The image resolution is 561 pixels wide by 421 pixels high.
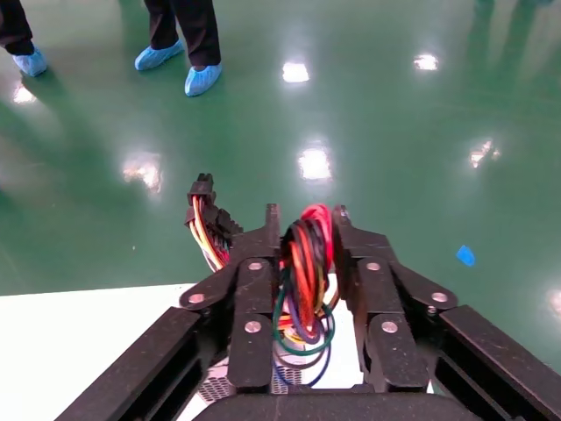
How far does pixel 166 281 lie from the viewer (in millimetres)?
1237

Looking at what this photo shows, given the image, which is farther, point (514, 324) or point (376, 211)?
point (376, 211)

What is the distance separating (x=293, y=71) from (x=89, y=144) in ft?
3.359

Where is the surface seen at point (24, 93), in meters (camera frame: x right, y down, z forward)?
(-1.251, -0.573, 1.862)

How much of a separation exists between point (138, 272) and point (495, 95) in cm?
172.8

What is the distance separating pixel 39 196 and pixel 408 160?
1449 mm

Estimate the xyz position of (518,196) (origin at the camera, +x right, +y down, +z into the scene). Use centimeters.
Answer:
(88.6, -5.0, 141.5)

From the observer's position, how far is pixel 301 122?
1703 mm

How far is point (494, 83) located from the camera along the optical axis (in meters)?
1.833

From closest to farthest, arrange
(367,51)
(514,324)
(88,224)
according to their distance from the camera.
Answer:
1. (514,324)
2. (88,224)
3. (367,51)

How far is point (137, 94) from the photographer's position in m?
1.857

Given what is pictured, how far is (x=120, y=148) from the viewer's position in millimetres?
1623

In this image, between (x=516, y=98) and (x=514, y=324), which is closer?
(x=514, y=324)

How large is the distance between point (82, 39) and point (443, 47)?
200.2cm

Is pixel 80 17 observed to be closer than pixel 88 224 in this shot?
No

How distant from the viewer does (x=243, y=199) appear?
4.732 feet

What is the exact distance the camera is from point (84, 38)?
219.6cm

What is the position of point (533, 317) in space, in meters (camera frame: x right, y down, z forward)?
(0.763, 0.322, 1.140)

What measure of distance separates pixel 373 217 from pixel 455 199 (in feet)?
1.061

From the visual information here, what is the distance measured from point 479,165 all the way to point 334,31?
45.92 inches

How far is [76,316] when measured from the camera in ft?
1.442

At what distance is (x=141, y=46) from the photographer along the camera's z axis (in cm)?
213.9

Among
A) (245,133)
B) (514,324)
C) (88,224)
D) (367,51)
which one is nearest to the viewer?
(514,324)
